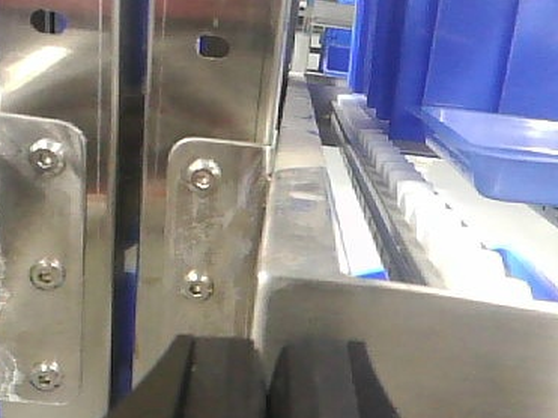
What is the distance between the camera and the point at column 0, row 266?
26.2 centimetres

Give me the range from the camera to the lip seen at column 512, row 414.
17.2 centimetres

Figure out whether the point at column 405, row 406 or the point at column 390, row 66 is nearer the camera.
the point at column 405, row 406

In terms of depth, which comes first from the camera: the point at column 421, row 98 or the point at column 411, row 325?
the point at column 411, row 325

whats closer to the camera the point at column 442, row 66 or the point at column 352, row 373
the point at column 352, row 373

